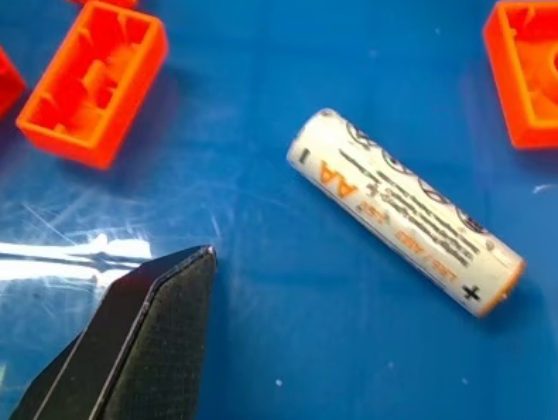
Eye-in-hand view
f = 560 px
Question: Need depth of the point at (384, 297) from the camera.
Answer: 11.2 centimeters

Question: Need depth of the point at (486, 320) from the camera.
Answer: 11.1 centimeters

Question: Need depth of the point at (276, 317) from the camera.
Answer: 11.0 centimeters

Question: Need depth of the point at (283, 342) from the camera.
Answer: 10.8 centimeters

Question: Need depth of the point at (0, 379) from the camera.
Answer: 10.0 centimeters

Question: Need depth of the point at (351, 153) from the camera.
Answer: 11.1 centimeters

